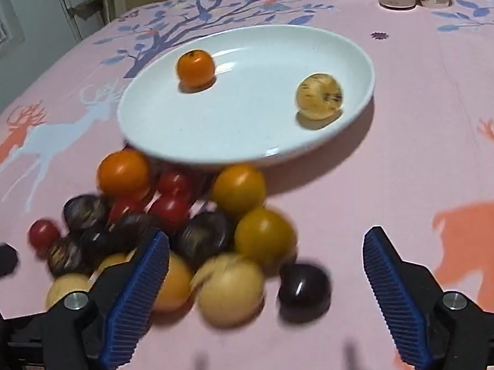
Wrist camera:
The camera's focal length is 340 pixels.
The pale yellow fruit @ column 319, row 94 is the target; the vertical direction the yellow round fruit @ column 263, row 233 needs to travel in the image is up.
the depth move for the pale yellow fruit @ column 319, row 94 to reach the yellow round fruit @ column 263, row 233, relative to the camera, is closer
